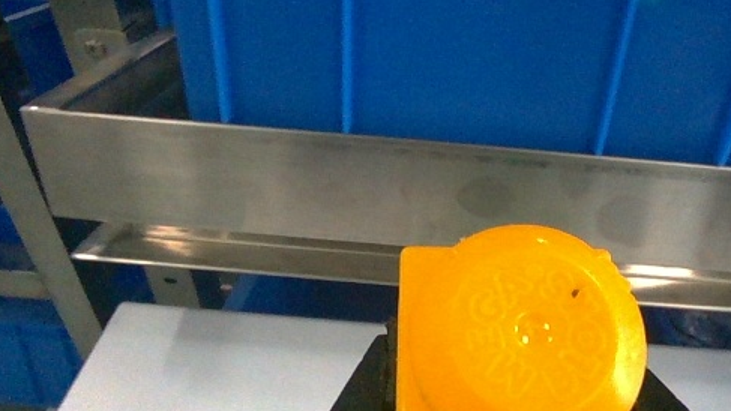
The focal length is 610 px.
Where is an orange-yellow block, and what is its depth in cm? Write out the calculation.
Location: (521, 344)
Edges: (396, 395), (631, 402)
Span in pixels = sqrt((631 - 396)^2 + (402 - 395)^2) = 235 px
Physical span ≈ 2.9 cm
Distance = focal length * physical span / span in pixels = 610 * 2.9 / 235 = 7.5 cm
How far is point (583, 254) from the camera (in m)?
0.076
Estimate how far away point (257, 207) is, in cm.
34.7
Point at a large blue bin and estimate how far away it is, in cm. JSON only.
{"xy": [578, 0], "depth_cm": 28.3}
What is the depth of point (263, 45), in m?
0.303
